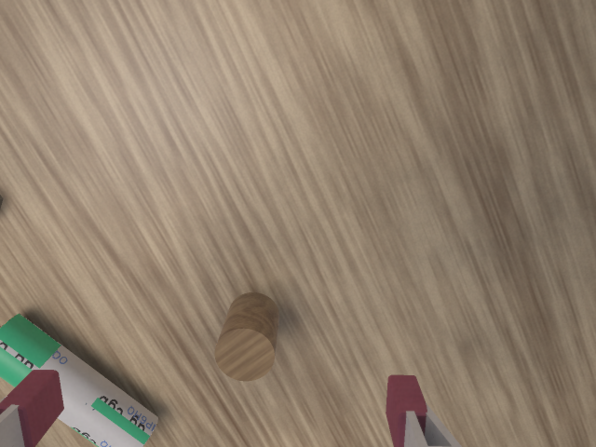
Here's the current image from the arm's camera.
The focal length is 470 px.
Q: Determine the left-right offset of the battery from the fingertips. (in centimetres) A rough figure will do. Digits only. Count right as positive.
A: -6
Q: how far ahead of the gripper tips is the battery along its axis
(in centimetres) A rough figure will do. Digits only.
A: 4
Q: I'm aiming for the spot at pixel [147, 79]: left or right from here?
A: left
